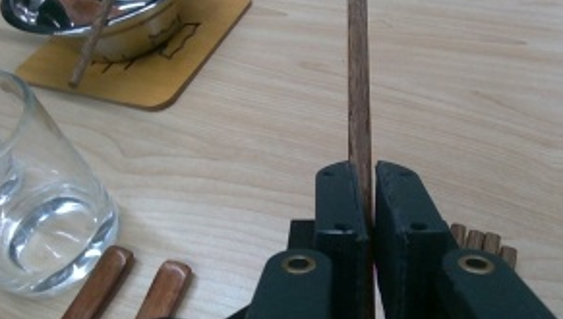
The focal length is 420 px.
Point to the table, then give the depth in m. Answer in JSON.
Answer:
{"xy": [548, 84], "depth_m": 0.242}

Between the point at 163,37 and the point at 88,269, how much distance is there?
0.177 m

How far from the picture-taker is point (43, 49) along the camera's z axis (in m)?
0.351

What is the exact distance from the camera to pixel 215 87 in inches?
11.51

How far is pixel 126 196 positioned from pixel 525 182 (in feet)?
0.710

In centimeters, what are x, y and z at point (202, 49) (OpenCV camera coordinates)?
(-5.7, -8.0, 31.7)

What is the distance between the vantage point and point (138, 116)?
0.287 meters

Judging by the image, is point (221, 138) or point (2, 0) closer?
point (221, 138)

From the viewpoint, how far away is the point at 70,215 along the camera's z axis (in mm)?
205

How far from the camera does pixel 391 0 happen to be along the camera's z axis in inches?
12.75

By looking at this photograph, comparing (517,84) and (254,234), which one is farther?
(517,84)

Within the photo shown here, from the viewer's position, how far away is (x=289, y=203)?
0.732 ft

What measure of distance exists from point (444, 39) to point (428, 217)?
0.801 ft

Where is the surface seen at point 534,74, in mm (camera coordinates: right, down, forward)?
(160, -54, 250)

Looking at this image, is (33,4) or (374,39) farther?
(33,4)

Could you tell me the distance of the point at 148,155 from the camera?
0.865 feet

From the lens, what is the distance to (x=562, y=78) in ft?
0.798
